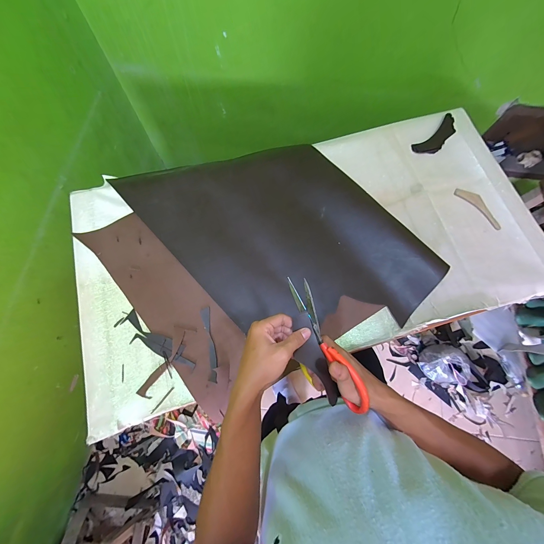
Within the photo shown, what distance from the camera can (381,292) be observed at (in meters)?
0.645

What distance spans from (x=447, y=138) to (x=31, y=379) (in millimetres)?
1525

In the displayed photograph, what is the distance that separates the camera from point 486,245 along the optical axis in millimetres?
683

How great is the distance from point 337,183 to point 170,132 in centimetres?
102.5

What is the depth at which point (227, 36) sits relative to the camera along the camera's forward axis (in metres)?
0.916

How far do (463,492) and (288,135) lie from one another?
1.294 m

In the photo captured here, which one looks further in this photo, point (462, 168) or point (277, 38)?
point (277, 38)

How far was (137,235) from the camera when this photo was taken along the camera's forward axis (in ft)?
2.201

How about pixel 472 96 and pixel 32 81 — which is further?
pixel 472 96

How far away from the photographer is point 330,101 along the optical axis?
1110 mm

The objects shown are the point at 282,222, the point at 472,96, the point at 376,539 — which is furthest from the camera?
the point at 472,96

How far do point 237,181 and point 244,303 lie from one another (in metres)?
0.358

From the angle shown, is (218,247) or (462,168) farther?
(462,168)

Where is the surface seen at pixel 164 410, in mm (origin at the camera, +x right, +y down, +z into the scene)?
(-235, 300, 559)

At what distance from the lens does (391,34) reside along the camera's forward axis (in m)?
0.910

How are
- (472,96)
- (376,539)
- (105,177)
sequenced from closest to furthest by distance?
(376,539)
(105,177)
(472,96)

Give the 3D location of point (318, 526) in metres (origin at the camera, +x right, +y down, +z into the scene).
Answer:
(0.040, 0.215, 0.217)

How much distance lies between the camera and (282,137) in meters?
1.212

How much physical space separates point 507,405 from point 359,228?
1317mm

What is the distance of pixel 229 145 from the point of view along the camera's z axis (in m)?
1.305

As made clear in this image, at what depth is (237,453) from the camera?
0.330m

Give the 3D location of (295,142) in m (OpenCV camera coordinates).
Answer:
(0.113, -0.622, 1.235)

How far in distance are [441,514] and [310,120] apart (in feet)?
4.272
